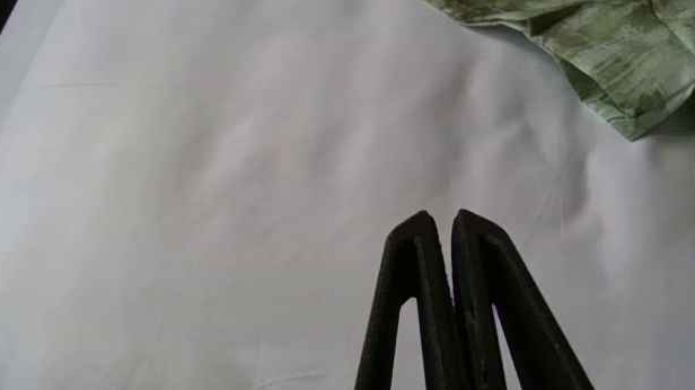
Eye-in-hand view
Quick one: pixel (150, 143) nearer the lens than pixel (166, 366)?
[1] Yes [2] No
2
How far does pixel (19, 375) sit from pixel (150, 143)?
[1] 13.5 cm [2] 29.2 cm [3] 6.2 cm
1
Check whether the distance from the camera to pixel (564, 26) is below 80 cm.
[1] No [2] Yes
2
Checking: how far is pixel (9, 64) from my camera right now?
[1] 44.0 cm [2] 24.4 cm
1
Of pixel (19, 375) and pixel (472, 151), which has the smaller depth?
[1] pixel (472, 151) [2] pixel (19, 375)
2
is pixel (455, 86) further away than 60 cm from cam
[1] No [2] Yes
1
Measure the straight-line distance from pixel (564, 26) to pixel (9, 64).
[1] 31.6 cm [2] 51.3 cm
1
